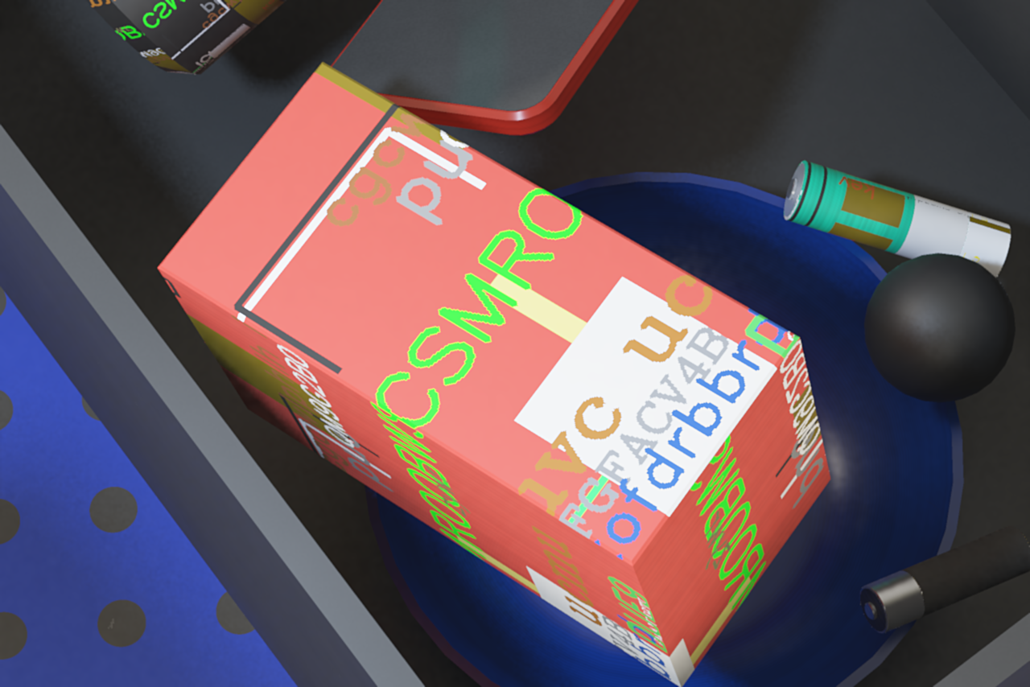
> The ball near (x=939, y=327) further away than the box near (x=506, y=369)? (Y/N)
Y
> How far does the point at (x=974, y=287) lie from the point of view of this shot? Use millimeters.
~855 mm
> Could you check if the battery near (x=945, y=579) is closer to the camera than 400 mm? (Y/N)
N
